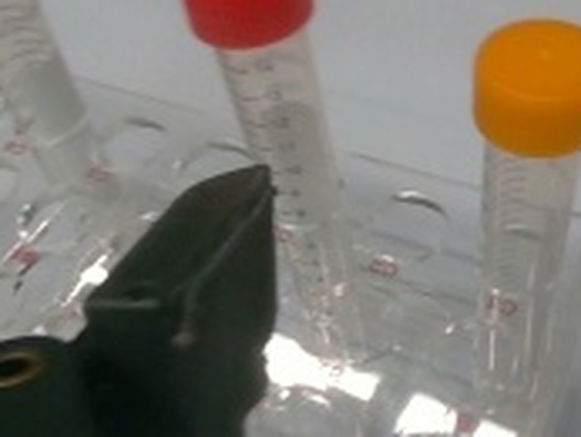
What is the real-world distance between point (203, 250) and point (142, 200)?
95 millimetres

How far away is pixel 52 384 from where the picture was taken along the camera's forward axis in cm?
6.7

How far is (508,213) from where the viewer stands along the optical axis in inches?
4.73

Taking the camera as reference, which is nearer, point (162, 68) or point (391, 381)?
point (391, 381)

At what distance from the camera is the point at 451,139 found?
26.0 centimetres

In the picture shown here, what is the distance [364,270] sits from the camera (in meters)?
0.146

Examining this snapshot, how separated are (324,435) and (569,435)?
0.299 feet

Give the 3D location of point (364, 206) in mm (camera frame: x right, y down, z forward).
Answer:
(16, -3, 153)

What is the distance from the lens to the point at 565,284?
132 millimetres

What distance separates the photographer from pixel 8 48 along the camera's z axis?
0.168m

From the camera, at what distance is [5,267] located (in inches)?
6.45

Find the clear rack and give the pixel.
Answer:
(320,364)

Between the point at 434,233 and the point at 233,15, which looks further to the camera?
the point at 434,233

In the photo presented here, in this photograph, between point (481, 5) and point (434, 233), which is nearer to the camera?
point (434, 233)

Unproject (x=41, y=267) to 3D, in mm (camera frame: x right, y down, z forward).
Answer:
(-50, 10, 162)

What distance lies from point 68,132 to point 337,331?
8.8 cm

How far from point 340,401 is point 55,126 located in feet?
0.326

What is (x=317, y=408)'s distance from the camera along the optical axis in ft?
0.425
